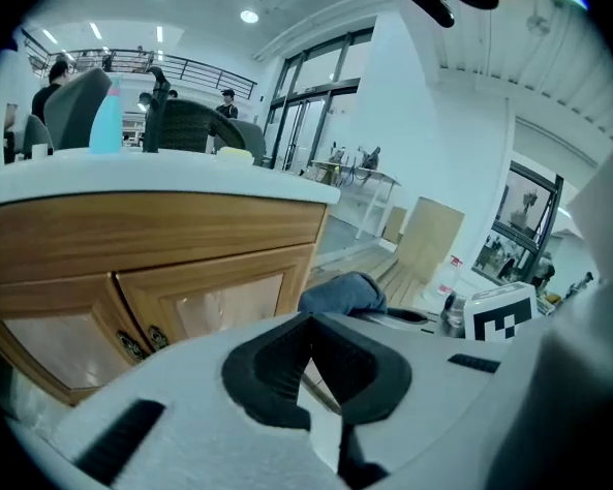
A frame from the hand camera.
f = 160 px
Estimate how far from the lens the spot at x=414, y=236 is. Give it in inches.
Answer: Its depth is about 71.4 inches.
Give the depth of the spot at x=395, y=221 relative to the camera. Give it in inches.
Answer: Close to 76.6 inches.
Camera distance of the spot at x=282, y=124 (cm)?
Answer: 367.2 centimetres or so.
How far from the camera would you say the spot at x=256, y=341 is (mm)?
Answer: Its depth is about 71 millimetres.
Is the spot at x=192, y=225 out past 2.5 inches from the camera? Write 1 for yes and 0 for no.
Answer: 1
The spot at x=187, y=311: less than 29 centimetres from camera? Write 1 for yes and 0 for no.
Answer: 1
